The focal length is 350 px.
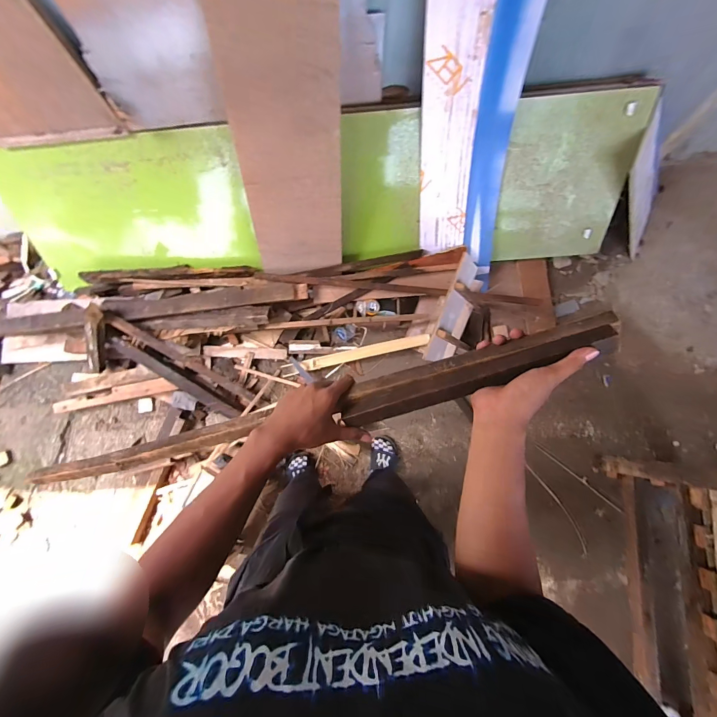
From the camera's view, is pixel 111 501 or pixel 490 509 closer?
pixel 490 509

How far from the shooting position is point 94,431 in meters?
1.585

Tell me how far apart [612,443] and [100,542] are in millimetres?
2228

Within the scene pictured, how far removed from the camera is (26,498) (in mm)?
1561

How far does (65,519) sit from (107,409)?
511 mm

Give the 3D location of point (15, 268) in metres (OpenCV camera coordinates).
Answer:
(-1.640, -0.430, 1.665)

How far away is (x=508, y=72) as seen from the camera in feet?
3.403

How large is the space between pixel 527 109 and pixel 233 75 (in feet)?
3.068

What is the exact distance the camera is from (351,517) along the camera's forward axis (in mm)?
573

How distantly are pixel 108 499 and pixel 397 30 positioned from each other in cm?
205.3

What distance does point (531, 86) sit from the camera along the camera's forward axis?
4.080 ft

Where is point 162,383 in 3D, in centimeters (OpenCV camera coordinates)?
(-84.1, 10.7, 149.6)

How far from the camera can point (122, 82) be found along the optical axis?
3.342 feet

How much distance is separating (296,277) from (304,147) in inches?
19.42

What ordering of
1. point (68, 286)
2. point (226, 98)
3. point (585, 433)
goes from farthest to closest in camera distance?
point (68, 286) > point (585, 433) > point (226, 98)

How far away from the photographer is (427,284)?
4.504 ft

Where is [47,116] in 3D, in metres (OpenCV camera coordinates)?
(-1.072, -0.833, 1.200)

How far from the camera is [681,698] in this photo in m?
1.318

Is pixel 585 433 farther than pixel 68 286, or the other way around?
pixel 68 286

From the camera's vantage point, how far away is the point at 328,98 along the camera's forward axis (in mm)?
1007

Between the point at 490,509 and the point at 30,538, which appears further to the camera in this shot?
the point at 30,538

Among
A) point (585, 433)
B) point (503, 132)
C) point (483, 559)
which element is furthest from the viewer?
point (585, 433)

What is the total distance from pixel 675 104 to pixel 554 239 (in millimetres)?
559
